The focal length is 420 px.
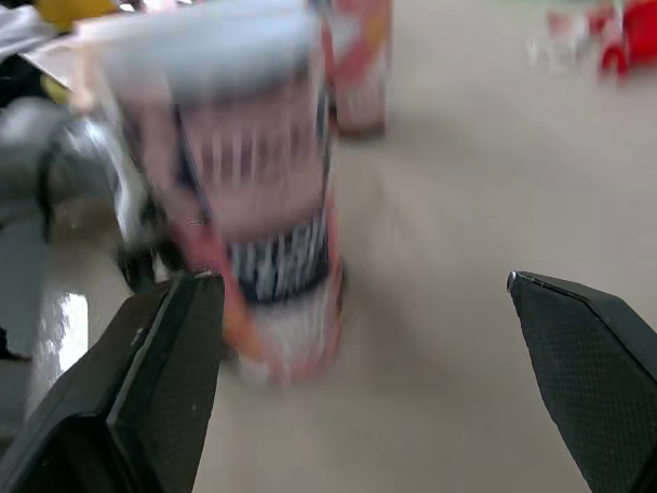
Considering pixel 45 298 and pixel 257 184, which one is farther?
pixel 45 298

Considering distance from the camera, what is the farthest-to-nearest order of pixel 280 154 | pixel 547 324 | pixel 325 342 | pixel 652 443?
pixel 325 342 → pixel 280 154 → pixel 547 324 → pixel 652 443

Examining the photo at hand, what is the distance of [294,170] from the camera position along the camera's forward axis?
12.7cm

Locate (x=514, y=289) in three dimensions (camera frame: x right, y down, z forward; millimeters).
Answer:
(45, 10, 102)

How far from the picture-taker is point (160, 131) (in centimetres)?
11.2

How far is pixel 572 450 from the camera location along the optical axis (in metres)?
0.078

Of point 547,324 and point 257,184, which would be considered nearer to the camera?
point 547,324

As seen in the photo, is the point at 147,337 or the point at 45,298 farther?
the point at 45,298

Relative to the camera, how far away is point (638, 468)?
2.42 inches

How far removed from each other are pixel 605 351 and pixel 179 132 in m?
0.106

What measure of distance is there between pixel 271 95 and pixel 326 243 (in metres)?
0.067

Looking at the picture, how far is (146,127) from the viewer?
0.112m

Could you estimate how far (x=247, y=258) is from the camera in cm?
14.6

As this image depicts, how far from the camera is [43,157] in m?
0.284

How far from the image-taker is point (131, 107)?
109 mm

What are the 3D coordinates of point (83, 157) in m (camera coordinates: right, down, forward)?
(-0.166, -0.060, 0.283)

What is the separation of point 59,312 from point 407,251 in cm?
22.1

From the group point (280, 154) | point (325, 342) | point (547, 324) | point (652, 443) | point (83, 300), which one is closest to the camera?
point (652, 443)

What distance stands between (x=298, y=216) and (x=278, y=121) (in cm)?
3.7

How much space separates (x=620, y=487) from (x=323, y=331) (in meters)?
0.137

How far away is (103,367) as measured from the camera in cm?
6.0

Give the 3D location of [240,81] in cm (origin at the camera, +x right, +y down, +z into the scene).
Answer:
(-2.2, -4.1, 10.4)

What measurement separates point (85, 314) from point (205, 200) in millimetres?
182
